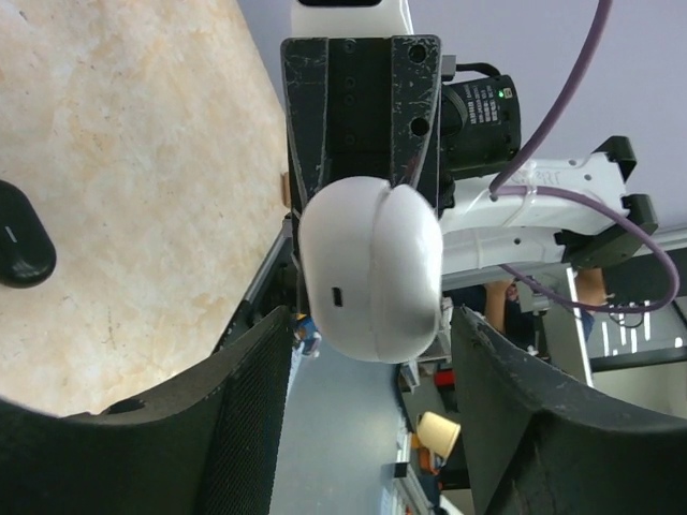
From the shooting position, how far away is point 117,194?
387 mm

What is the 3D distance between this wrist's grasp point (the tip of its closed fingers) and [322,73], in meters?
0.113

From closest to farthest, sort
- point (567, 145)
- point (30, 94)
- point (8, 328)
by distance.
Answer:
point (8, 328), point (30, 94), point (567, 145)

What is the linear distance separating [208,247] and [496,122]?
1.044 feet

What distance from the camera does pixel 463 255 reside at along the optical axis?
49.8 cm

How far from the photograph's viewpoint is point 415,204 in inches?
5.06

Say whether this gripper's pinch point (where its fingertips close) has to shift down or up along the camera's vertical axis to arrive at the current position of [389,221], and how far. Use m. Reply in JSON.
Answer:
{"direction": "up", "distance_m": 0.029}

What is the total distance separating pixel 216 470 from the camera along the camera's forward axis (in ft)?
0.248

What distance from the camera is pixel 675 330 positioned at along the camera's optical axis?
4.545 metres

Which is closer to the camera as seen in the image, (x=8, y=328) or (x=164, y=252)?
(x=8, y=328)

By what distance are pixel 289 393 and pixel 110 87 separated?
1.238 feet

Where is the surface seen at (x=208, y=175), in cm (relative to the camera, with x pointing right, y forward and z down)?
(-14.5, 51.2, -8.9)

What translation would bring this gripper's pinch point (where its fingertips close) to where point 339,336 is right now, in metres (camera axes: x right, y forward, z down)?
(-0.010, -0.004, 0.005)

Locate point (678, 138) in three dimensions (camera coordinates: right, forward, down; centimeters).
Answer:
(53.5, 69.9, -18.9)

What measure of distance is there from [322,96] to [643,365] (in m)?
5.578

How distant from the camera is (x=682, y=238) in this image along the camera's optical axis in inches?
30.81

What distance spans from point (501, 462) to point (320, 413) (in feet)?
1.884

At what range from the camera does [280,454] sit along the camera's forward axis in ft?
1.716

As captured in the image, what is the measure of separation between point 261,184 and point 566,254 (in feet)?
1.260

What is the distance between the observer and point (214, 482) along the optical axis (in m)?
0.075

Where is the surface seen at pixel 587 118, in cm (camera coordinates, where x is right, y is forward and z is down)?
(38.8, 70.9, -22.1)

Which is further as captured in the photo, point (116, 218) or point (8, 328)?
point (116, 218)

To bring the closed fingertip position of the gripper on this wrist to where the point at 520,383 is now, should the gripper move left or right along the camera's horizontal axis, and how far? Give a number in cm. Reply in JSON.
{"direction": "right", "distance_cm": 2.3}

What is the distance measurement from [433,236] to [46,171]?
31.1cm

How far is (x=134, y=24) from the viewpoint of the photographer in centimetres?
44.9

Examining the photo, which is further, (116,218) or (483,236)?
(483,236)

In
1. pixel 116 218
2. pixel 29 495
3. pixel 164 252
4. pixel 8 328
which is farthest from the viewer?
pixel 164 252
